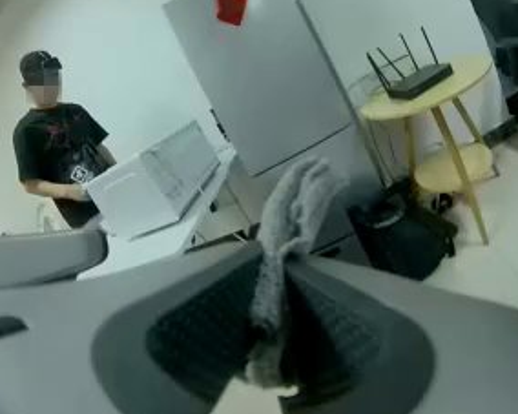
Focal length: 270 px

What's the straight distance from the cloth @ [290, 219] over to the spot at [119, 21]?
around 198.9 centimeters
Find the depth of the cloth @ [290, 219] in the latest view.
around 11.7 centimeters
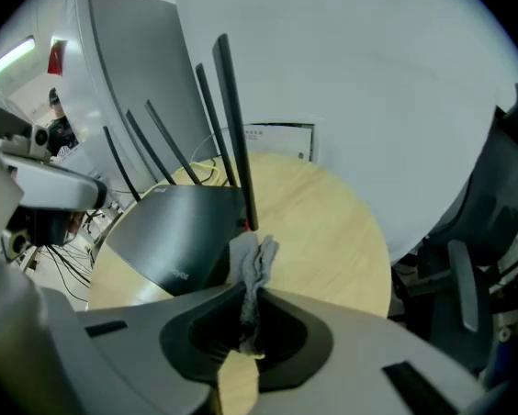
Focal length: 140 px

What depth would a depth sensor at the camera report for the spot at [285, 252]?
around 18.2 centimeters
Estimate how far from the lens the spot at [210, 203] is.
around 20.4 centimeters
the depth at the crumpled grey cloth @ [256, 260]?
around 11.3 centimeters
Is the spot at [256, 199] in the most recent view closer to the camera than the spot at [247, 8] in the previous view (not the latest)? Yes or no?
yes
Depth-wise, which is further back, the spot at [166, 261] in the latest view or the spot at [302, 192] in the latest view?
the spot at [302, 192] in the latest view
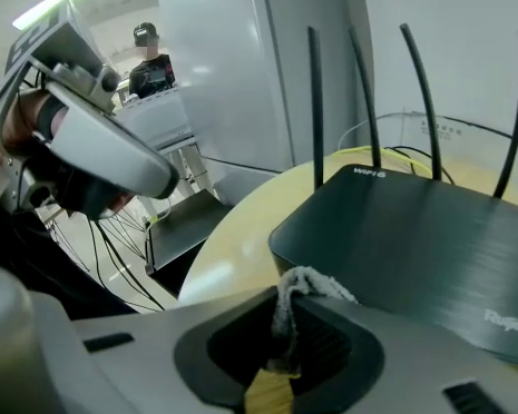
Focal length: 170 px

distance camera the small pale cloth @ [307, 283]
around 10.2 centimeters
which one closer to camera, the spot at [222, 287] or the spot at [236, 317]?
the spot at [236, 317]
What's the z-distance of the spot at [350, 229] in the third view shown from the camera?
around 11.9 centimeters
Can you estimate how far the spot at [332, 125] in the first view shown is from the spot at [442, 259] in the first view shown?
around 79.5 centimeters
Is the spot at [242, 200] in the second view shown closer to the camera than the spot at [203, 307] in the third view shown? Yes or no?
no
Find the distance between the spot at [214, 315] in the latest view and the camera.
around 6.9 centimeters
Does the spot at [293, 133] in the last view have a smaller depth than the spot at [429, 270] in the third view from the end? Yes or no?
yes
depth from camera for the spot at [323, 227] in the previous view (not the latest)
around 20.4 centimeters
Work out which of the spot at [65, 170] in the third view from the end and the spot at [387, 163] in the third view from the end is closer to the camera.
the spot at [65, 170] in the third view from the end
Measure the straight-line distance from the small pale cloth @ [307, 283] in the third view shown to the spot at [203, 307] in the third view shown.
around 6.4 centimeters
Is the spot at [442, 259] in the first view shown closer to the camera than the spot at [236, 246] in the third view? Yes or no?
no
